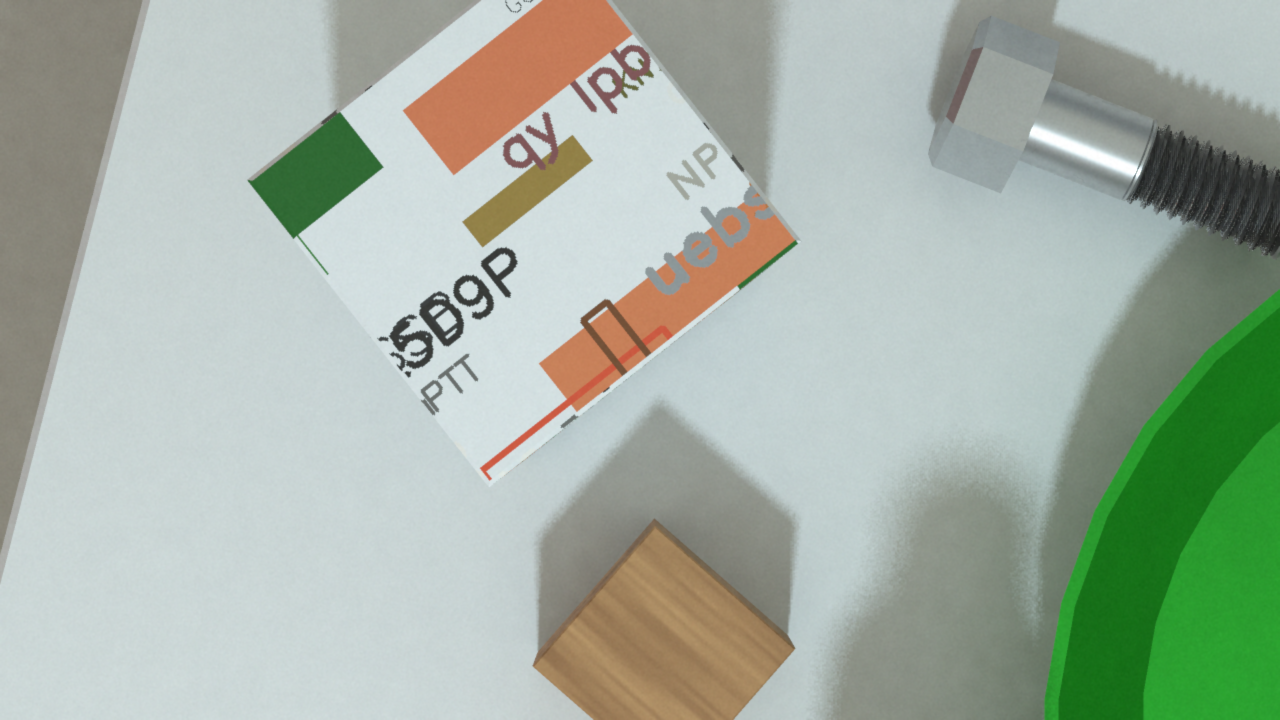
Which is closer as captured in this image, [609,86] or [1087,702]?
[609,86]

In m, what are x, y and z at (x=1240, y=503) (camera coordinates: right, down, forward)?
(0.135, 0.032, 0.807)

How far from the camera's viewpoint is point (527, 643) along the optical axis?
811 mm

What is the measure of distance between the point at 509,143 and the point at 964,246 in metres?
0.216

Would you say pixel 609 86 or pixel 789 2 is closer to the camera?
pixel 609 86

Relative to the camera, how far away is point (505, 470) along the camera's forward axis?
2.029 feet

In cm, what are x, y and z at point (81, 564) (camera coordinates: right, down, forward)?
(-12.6, 4.6, 81.1)

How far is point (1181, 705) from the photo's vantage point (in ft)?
2.648

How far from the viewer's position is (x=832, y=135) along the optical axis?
0.812 m

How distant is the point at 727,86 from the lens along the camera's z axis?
812 mm

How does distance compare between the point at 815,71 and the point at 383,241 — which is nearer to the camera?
the point at 383,241

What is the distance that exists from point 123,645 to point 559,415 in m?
0.226

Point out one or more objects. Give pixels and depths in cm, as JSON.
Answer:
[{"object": "box", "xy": [523, 217], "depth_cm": 61.8}, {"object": "bolt", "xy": [1091, 142], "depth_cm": 78.7}]

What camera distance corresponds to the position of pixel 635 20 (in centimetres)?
81.2

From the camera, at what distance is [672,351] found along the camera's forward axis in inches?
31.95

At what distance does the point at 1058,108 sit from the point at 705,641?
14.0cm

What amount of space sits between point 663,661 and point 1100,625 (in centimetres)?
9.6

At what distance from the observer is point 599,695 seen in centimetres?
77.1
